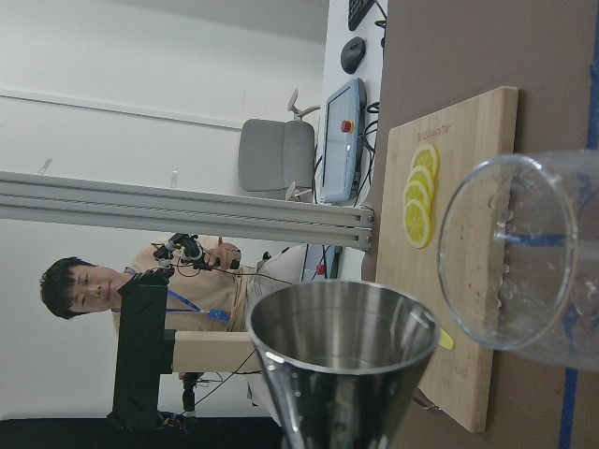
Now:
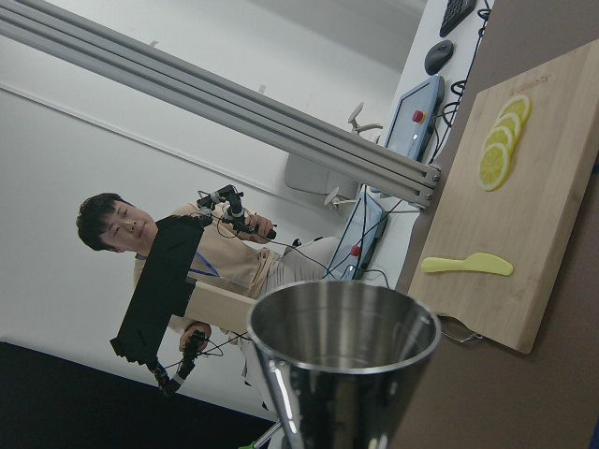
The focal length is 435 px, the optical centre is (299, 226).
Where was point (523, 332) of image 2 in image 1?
[474, 414]
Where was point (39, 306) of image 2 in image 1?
[33, 375]
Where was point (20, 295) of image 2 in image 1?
[10, 370]
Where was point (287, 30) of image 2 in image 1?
[202, 30]
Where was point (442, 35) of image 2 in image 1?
[351, 28]
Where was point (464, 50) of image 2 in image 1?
[375, 49]
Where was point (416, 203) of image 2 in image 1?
[357, 248]
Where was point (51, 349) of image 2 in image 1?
[57, 412]
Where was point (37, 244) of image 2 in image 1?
[12, 316]
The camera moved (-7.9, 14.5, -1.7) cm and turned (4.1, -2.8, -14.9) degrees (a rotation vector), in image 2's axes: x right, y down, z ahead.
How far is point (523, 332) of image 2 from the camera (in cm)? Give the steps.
Match in image 1: (474, 414)
Lens distortion: small
With the camera's turn undone = (474, 414) rotated by (-4.1, 2.8, 14.9) degrees = (444, 500)
Disparity in y = 500 - 332 = 168 px
Pixels from centre = 500 - 226 = 274 px
Depth = (focal length * move down - pixels from centre * move ahead) / disparity = (435 * 14.5 - 274 * (-1.7)) / 168 = (6307.5 - (-465.8)) / 168 = 6773.3 / 168 = 40.3 cm
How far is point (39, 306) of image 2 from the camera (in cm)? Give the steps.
Match in image 1: (33, 375)
Lens distortion: small
With the camera's turn undone = (33, 375) rotated by (-4.1, 2.8, 14.9) degrees = (23, 334)
Disparity in y = 334 - 306 = 28 px
Pixels from centre = 334 - 226 = 108 px
Depth = (focal length * move down - pixels from centre * move ahead) / disparity = (435 * 14.5 - 108 * (-1.7)) / 28 = (6307.5 - (-183.6)) / 28 = 6491.1 / 28 = 231.8 cm
